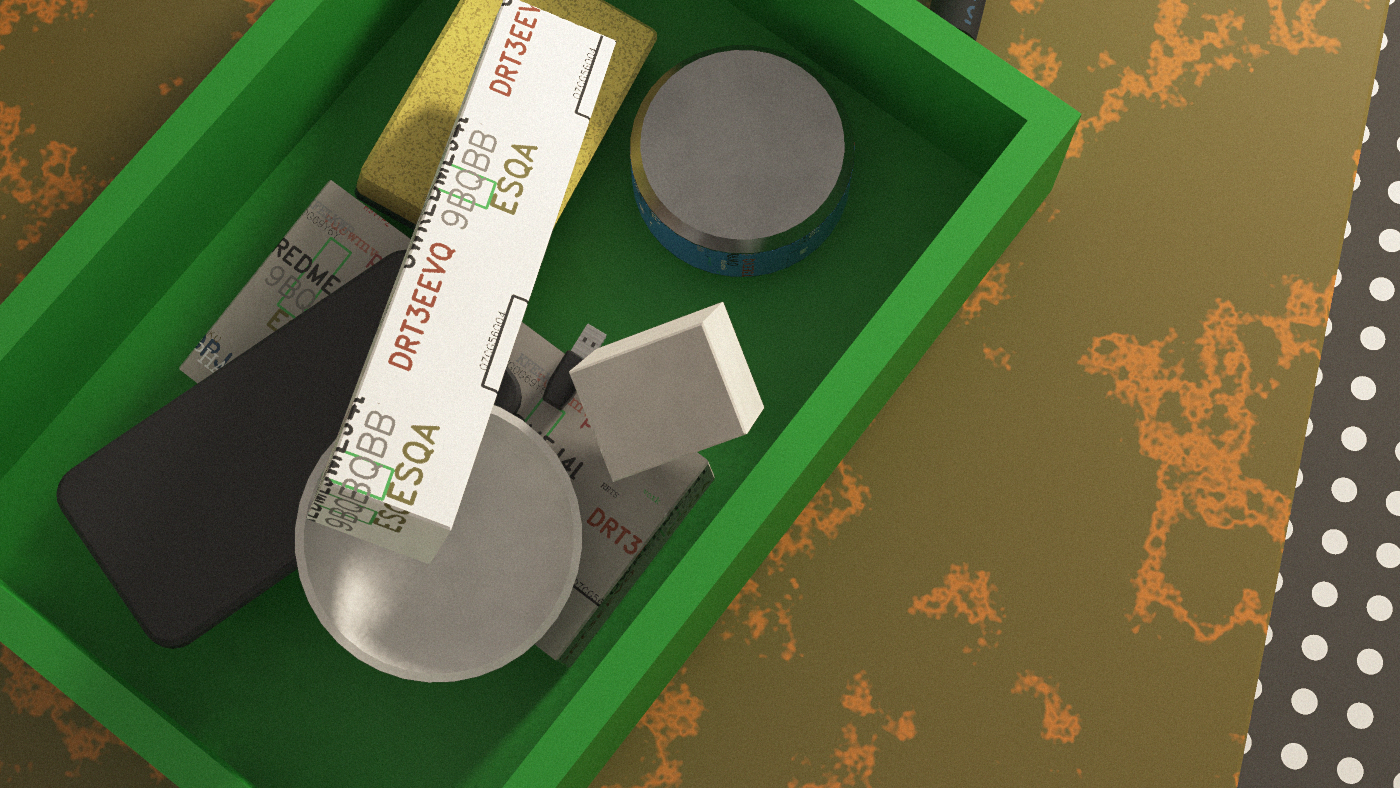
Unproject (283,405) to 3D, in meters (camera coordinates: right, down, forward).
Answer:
(-0.148, 0.004, 0.812)

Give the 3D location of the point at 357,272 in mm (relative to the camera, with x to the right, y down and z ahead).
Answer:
(-125, -44, 838)

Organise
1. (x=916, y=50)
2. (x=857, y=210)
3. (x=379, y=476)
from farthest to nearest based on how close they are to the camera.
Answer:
(x=857, y=210)
(x=916, y=50)
(x=379, y=476)

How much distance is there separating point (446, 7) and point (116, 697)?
1.023 ft

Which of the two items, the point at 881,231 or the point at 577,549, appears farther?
the point at 881,231

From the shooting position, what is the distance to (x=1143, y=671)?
0.843 m

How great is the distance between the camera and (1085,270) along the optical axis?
88.7cm

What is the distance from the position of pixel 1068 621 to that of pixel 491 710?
0.216 metres

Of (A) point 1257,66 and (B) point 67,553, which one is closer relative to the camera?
(B) point 67,553

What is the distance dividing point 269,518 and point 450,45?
0.634 feet

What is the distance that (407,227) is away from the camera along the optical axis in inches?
35.02

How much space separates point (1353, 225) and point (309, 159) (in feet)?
3.510

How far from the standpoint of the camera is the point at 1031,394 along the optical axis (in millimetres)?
873

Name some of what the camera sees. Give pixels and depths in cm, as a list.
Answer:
- phone (229, 468): 80.6 cm
- bowl (471, 577): 80.7 cm

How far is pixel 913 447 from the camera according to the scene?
0.867 meters

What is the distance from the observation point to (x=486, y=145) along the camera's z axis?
791mm

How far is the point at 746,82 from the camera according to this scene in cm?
86.9

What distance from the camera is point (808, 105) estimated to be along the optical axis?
0.866 m
